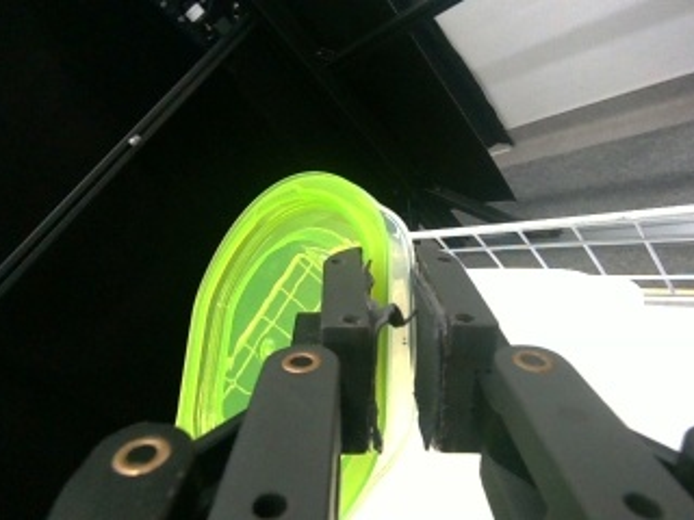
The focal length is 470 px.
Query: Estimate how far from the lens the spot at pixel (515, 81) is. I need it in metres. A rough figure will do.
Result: Around 1.71 metres.
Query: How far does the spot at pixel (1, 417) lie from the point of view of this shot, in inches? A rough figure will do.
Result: Around 37 inches.
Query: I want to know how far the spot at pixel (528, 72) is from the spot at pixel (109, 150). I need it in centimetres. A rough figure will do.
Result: Around 139 centimetres.
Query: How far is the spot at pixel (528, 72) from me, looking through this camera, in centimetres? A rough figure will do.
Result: Around 166 centimetres.
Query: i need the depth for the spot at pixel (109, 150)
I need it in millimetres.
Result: Around 1057 millimetres.
